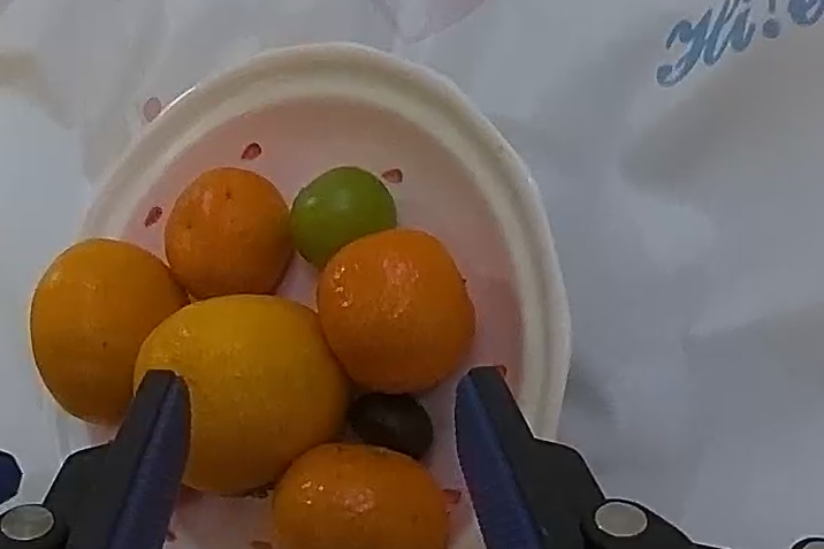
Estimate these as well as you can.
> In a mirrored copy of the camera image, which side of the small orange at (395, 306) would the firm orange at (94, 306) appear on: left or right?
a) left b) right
b) right
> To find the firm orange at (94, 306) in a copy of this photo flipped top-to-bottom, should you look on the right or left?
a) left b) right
a) left
